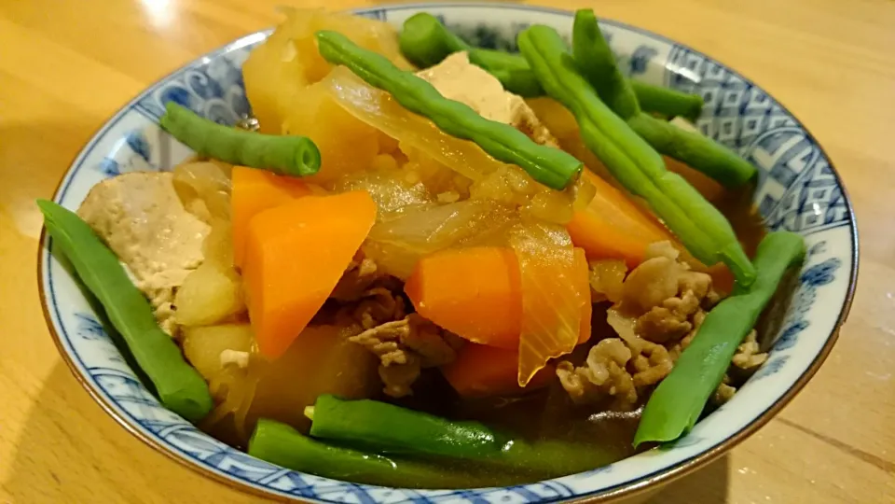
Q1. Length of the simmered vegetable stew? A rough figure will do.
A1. I'd say 6 inches.

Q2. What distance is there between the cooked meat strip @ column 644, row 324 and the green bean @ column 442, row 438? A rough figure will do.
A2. The distance is about 2 inches.

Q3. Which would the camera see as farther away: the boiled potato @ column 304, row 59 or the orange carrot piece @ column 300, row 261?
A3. Looks like the boiled potato.

